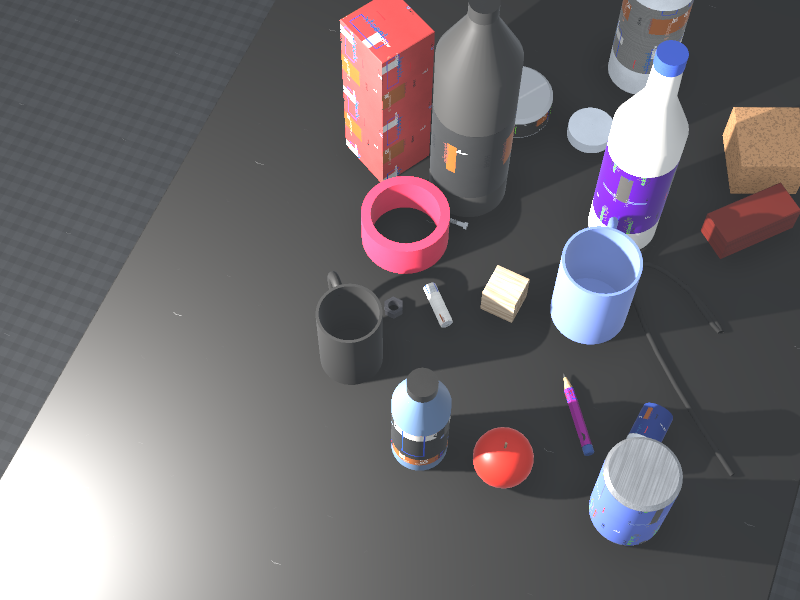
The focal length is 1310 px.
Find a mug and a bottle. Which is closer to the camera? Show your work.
Mug: pixel (349, 322), depth ≈ 139.1 cm
Bottle: pixel (420, 420), depth ≈ 123.4 cm
Comparison: 123.4 < 139.1
Closer to the camera: bottle
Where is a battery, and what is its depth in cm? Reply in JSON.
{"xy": [438, 305], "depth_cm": 140.8}
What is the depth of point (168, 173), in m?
2.309
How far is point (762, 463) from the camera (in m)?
1.340
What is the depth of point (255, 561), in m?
1.288
